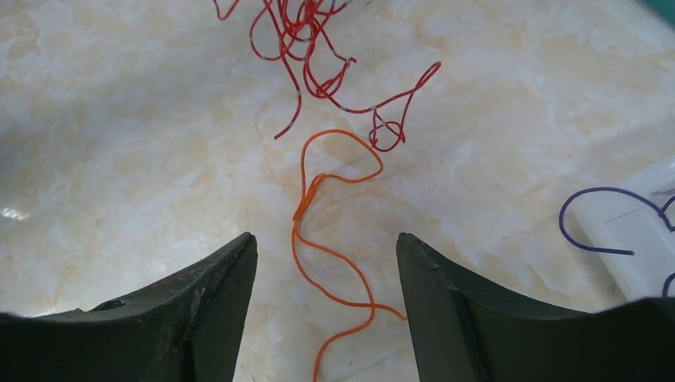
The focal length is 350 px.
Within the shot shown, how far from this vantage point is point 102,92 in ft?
0.89

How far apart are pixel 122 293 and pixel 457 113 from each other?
0.25 m

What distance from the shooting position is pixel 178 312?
0.07 metres

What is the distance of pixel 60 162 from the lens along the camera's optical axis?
0.25 m

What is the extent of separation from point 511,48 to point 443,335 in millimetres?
242

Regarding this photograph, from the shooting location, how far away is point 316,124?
0.24m

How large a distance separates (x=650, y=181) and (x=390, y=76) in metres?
0.17

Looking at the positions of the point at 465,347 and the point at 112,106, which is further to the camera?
the point at 112,106

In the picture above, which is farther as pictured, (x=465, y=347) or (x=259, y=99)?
(x=259, y=99)

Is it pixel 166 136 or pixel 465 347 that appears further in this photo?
pixel 166 136

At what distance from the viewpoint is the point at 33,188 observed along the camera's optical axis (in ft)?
0.80

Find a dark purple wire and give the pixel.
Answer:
[595,248]

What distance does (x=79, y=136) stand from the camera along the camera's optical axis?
0.846 ft

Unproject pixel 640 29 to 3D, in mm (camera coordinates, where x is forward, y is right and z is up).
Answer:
(252, 223, 121)

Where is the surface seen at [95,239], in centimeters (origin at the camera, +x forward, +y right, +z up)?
(22.4, -15.9, -3.1)

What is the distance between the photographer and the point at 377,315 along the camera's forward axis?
0.631ft

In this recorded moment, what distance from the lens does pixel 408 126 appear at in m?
0.24

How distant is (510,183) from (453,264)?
135mm
